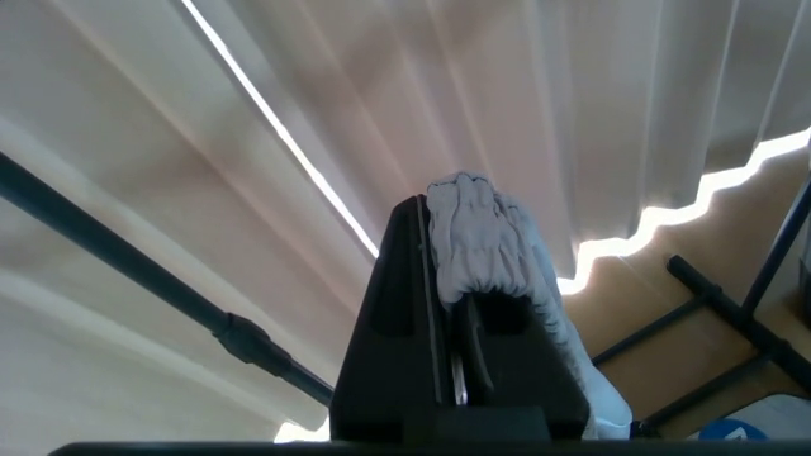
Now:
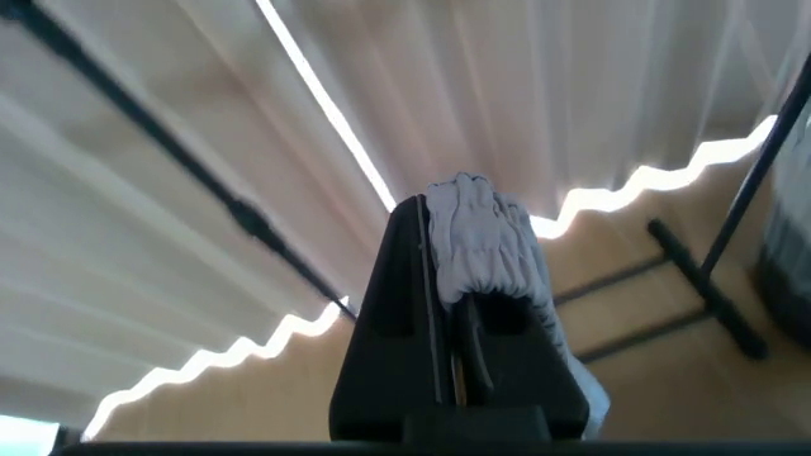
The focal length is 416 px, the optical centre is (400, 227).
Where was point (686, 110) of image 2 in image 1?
[691, 143]
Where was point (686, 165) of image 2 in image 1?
[694, 199]
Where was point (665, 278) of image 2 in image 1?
[703, 325]
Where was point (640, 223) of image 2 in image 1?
[660, 265]
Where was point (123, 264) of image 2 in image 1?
[74, 397]
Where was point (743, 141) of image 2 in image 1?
[745, 168]
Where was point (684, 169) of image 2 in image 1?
[693, 204]
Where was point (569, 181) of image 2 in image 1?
[582, 233]
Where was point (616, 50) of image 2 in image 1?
[622, 88]
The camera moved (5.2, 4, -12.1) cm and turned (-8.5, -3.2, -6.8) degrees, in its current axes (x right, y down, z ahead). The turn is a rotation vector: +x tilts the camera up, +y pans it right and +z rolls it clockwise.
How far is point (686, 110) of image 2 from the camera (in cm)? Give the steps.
Same point in image 1: (691, 143)
Lens distortion: small
Corrected for the turn = (691, 143) rotated by (8.5, 3.2, 6.8) degrees = (751, 111)
Shift in x = 751 - 686 = 65 px
Pixels from centre = 751 - 400 = 351 px
Depth = (focal length · move right - pixels from centre · move ahead) / shift = (416 · 5.2 - 351 · (-12.1)) / 65 = (2163.2 - (-4247.1)) / 65 = 6410.3 / 65 = 98.6 cm
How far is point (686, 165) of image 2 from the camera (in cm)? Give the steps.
Same point in image 1: (694, 199)
Lens distortion: small
Corrected for the turn = (694, 199) rotated by (8.5, 3.2, 6.8) degrees = (740, 172)
Shift in x = 740 - 686 = 54 px
Pixels from centre = 740 - 400 = 340 px
Depth = (focal length · move right - pixels from centre · move ahead) / shift = (416 · 5.2 - 340 · (-12.1)) / 54 = (2163.2 - (-4114)) / 54 = 6277.2 / 54 = 116.2 cm
